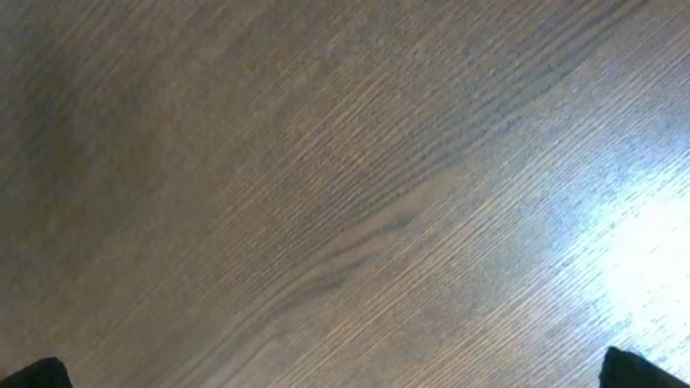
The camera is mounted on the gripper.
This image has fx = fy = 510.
**Distance of point [664, 198] from the lens?**
10.9in.

**Point [381, 190] — depth?**
10.9in.

**dist point [664, 198] to point [131, 204]?**
11.3in.

**I want to know how far point [481, 96] is from the camera.**
10.6in.

**How far from the camera would you say point [57, 146] is?**
10.9in.

**Estimate the real-world distance between point [439, 357] and point [57, 146].**
9.6in.

**I want to know how far point [131, 204] is from the camera.**
11.0in.

**Please tell me the depth of point [660, 351] as seen from the camera.**
11.3in.

